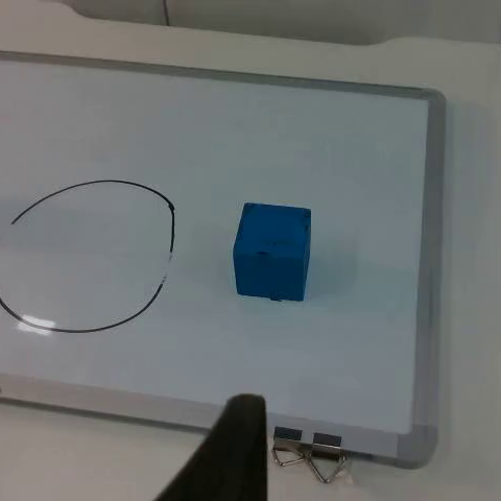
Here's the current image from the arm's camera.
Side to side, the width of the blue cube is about 5.2 centimeters.
